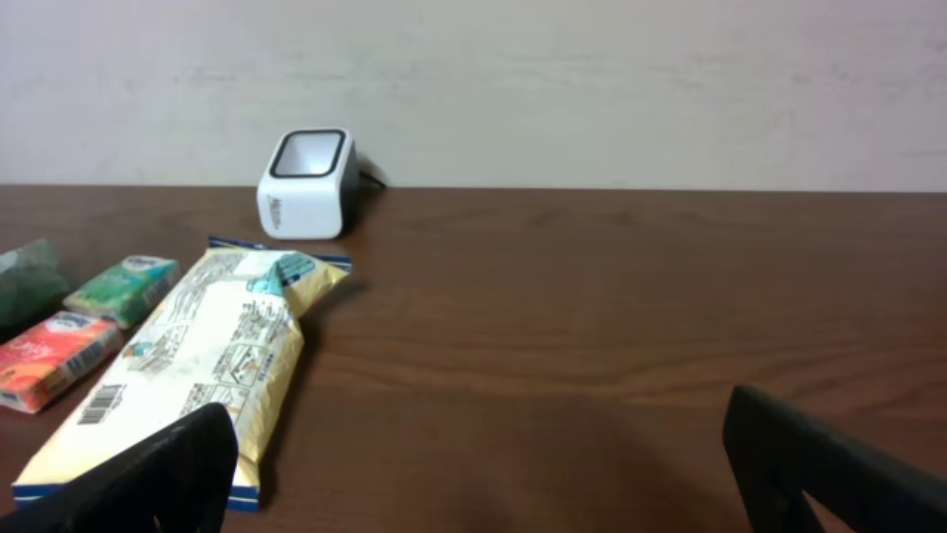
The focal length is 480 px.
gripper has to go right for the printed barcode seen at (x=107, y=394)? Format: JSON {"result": false}
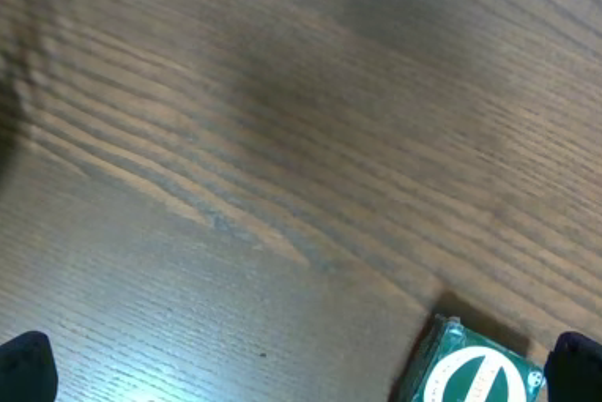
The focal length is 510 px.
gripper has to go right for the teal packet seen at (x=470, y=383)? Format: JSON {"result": true}
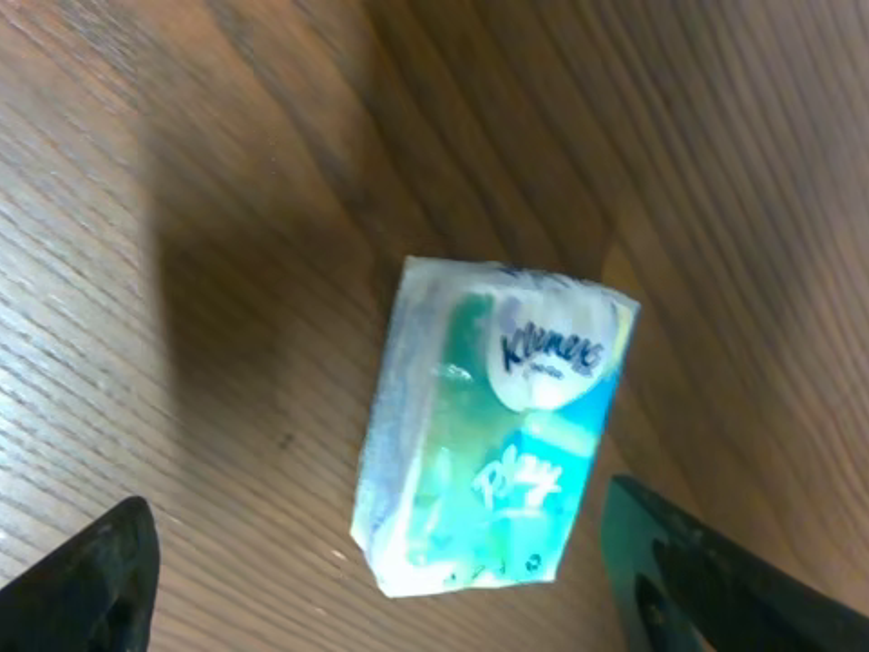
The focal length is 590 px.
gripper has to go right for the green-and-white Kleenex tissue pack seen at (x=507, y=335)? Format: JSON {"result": true}
